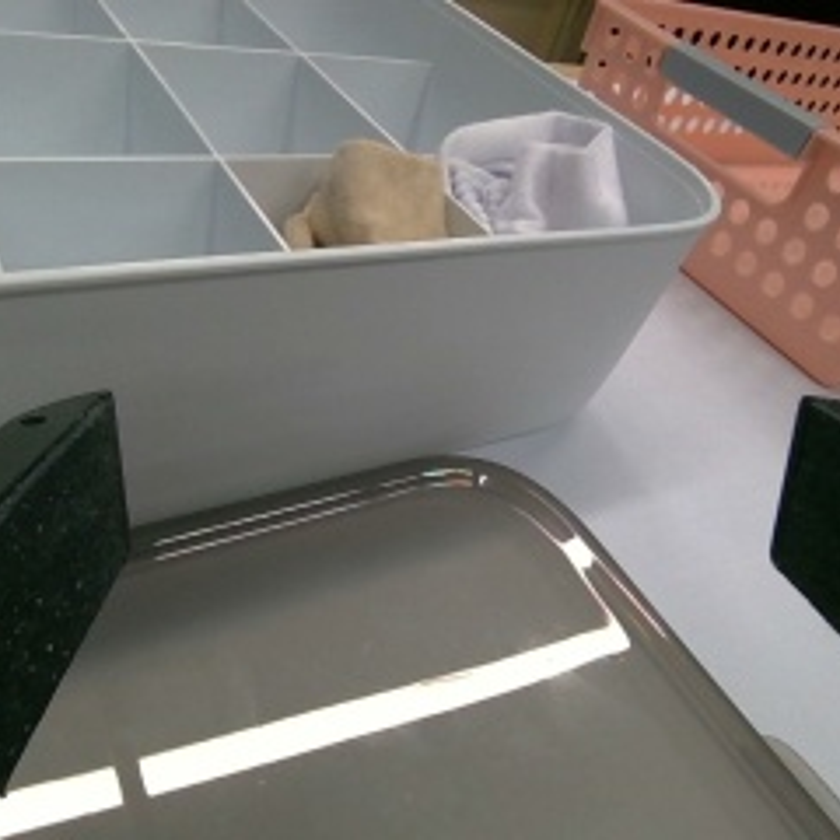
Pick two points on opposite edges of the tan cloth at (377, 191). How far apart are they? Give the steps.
True span ≈ 3.6 cm
Opposite edges: (314, 195), (443, 187)
Span in pixels = sqrt((443 - 314)^2 + (195 - 187)^2) = 129 px
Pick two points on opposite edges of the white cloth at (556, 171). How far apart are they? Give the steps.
True span ≈ 5.3 cm
Opposite edges: (450, 178), (618, 168)
Span in pixels = sqrt((618 - 450)^2 + (178 - 168)^2) = 168 px
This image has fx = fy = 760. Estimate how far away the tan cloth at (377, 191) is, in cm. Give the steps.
Distance from the camera = focal length * true span / span in pixels = 760 * 3.6 / 129 = 21.2 cm
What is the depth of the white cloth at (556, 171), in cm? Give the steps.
Distance from the camera = focal length * true span / span in pixels = 760 * 5.3 / 168 = 24.0 cm
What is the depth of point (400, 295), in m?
0.154
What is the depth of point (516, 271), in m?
0.166
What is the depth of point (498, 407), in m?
0.212
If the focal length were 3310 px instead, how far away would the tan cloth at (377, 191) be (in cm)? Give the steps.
Distance from the camera = focal length * true span / span in pixels = 3310 * 3.6 / 129 = 92.4 cm
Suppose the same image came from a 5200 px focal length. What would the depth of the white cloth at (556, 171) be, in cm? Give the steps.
Distance from the camera = focal length * true span / span in pixels = 5200 * 5.3 / 168 = 164.0 cm
